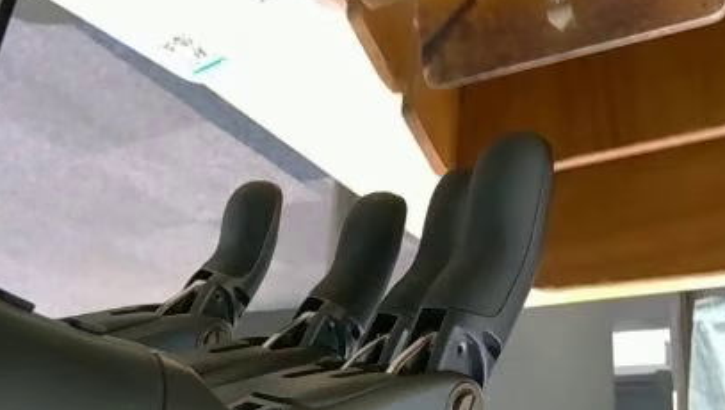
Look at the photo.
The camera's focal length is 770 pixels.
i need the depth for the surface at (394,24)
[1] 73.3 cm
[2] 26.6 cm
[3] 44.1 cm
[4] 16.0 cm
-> [4] 16.0 cm
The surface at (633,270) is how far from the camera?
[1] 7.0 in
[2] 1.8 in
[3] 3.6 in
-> [1] 7.0 in
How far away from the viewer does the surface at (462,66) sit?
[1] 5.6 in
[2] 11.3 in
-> [1] 5.6 in
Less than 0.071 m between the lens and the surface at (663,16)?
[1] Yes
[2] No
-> [2] No
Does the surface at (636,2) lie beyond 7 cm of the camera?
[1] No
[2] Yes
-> [2] Yes
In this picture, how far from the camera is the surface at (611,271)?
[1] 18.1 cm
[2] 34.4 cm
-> [1] 18.1 cm
